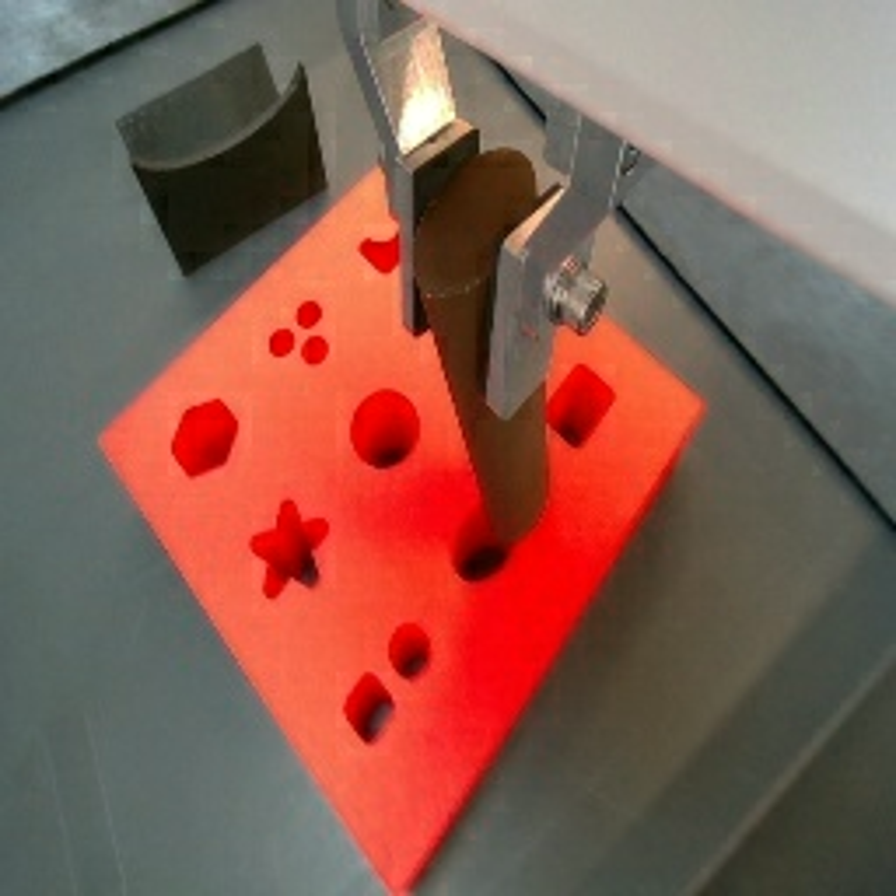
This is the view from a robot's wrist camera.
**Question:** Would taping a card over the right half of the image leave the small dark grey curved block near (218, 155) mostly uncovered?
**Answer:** yes

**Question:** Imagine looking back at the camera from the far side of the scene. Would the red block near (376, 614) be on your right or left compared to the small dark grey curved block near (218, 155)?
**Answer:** left

